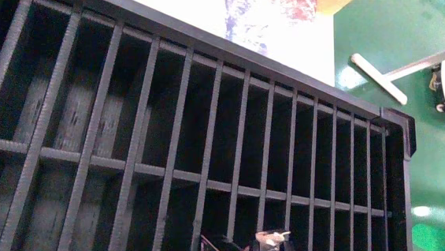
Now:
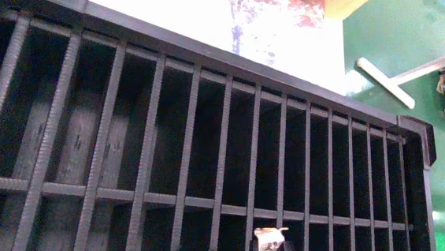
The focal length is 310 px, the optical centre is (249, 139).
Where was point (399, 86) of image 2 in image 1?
[392, 82]
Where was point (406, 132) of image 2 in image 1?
[388, 123]
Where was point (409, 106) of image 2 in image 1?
[402, 102]
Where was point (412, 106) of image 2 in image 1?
[404, 103]
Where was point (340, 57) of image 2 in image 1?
[330, 50]
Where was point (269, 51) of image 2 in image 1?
[261, 42]
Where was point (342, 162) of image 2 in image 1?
[325, 148]
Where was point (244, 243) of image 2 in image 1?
[227, 218]
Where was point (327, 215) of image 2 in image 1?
[308, 196]
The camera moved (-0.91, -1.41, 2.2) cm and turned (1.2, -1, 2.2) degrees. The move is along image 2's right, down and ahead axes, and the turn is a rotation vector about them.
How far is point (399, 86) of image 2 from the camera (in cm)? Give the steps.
Match in image 1: (392, 82)
Lens distortion: small
Without the rotation = (392, 82) rotated by (-1.2, 1, -2.2) degrees = (396, 83)
Parallax in x = 396 - 399 = -3 px, too small to triangulate
Estimated depth ~ 197.9 cm
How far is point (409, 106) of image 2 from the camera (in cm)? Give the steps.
Match in image 1: (402, 102)
Lens distortion: small
Without the rotation = (402, 102) rotated by (-1.2, 1, -2.2) degrees = (407, 102)
Parallax in y = 102 - 106 = -4 px, too small to triangulate
Estimated depth ~ 195.9 cm
